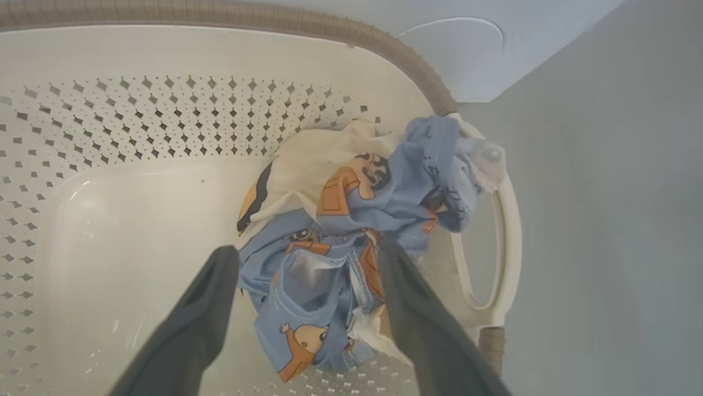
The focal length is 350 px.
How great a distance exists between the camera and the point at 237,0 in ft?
0.548

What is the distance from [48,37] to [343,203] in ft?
0.546

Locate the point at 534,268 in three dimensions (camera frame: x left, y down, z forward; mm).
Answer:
(-181, 70, 364)

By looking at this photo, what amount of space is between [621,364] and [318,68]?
40.3 cm

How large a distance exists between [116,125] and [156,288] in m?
0.132

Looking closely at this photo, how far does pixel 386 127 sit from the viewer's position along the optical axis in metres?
0.224

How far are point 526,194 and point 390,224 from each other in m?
0.270

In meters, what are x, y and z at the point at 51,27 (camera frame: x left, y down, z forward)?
(0.143, -0.082, 0.148)

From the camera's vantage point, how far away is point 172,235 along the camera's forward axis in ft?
0.926

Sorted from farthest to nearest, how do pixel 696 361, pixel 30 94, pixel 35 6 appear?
pixel 696 361 → pixel 30 94 → pixel 35 6

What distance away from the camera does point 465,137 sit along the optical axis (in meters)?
0.167

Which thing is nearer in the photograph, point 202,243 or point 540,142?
point 202,243

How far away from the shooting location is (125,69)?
182mm

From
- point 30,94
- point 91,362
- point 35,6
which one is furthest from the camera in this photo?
point 91,362

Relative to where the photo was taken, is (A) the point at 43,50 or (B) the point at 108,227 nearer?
(A) the point at 43,50

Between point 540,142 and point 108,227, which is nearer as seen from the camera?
point 108,227

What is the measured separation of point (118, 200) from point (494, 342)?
28.4cm

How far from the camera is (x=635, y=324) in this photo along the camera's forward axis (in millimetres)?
381

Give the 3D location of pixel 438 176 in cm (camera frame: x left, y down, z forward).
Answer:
(-4.0, -1.0, 16.4)

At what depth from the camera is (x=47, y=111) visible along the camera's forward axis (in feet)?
0.619

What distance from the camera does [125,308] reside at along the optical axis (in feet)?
0.849

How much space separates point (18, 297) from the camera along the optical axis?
0.723ft

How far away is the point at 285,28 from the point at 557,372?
372 mm
